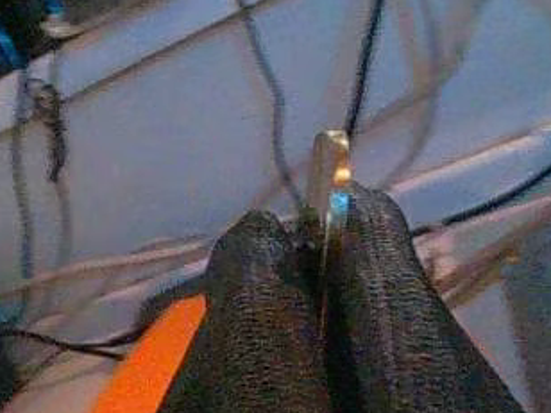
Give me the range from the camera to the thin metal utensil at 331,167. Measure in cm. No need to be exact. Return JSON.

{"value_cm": 9}

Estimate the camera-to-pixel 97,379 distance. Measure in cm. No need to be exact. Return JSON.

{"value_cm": 55}

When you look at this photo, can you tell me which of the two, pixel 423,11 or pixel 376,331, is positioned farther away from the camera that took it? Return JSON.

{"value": "pixel 423,11"}

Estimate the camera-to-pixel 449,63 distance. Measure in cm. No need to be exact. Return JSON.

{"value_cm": 48}

